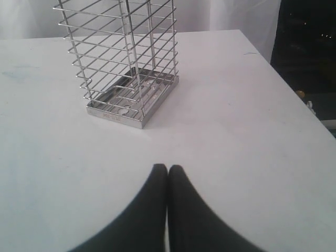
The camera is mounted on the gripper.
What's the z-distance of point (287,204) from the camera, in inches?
11.0 in, roughly.
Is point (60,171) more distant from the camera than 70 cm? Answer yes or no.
No
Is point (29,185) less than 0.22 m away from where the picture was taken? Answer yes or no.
No
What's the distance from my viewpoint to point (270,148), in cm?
The depth is 34.9 cm.
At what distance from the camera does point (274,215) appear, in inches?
Close to 10.7 in.
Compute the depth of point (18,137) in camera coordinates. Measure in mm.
I'd estimate 391 mm.
